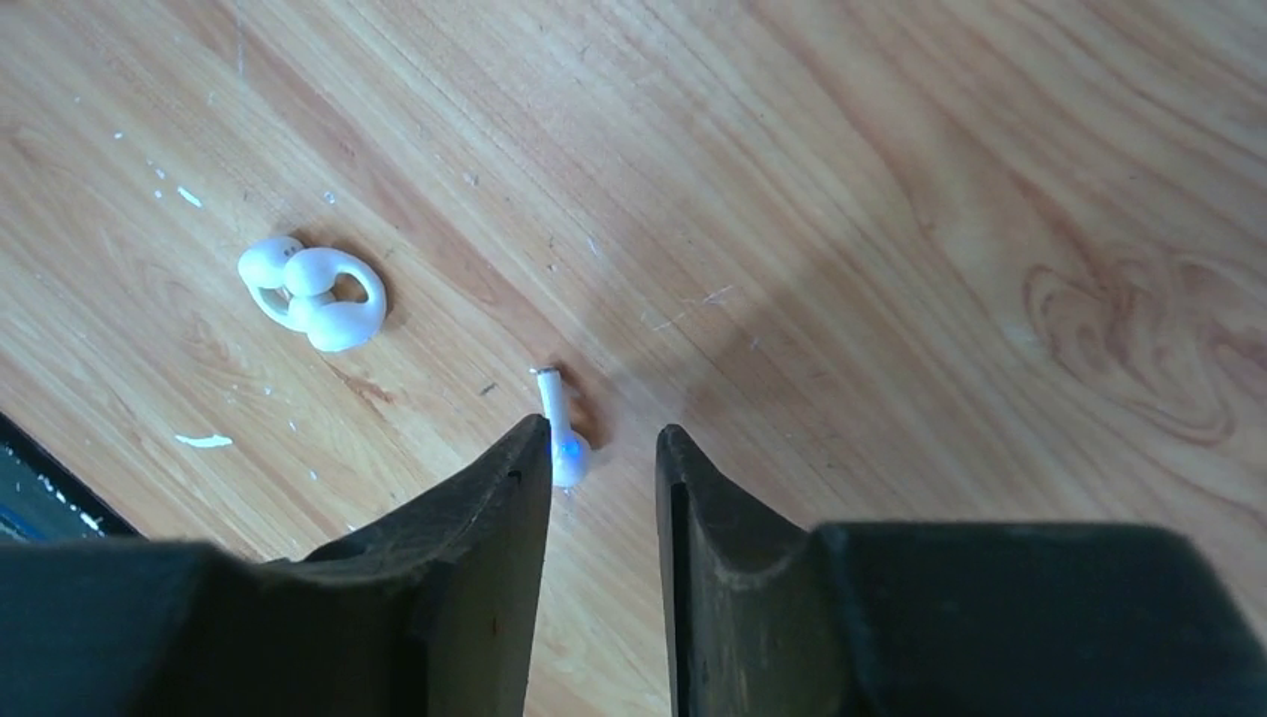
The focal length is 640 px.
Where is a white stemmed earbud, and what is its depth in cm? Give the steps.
Position in the image: (570, 447)
Endpoints: (554, 367), (574, 485)
Apparent span = √((574 − 554)² + (485 − 367)²) = 120 px
Physical span ≈ 3.2 cm
Distance from the camera = focal length × physical span / apparent span = 640 × 3.2 / 120 = 17.1 cm
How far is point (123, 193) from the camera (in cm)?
19.6
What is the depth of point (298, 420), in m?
0.218
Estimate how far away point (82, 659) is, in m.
0.030
